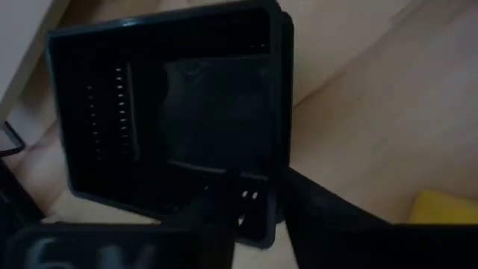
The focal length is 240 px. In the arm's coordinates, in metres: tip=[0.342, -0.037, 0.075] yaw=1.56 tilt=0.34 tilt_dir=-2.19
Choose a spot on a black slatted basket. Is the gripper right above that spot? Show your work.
Black slatted basket: pixel (172, 120)
Going straight down, the gripper lands at: (284, 144)
Offset right in the picture ≈ -0.087 m
Offset up in the picture ≈ 0.019 m
Picture right, in the arm's axes = (cos(yaw), sin(yaw)) = (cos(1.56), sin(1.56)) = (0.011, 1.000)
Picture up, in the arm's axes = (-sin(yaw), cos(yaw)) = (-1.000, 0.011)
Move = offset right × picture right + offset up × picture up = -0.087 × (0.011, 1.000) + 0.019 × (-1.000, 0.011) = (-0.020, -0.087) m
Target = tip + move = (0.342, -0.037) + (-0.020, -0.087) = (0.322, -0.124) m
Length of the move = √((-0.020)² + (-0.087)²) = 0.089 m
Lined up (within 0.02 m)? 0.089 ≥ 0.02, so no
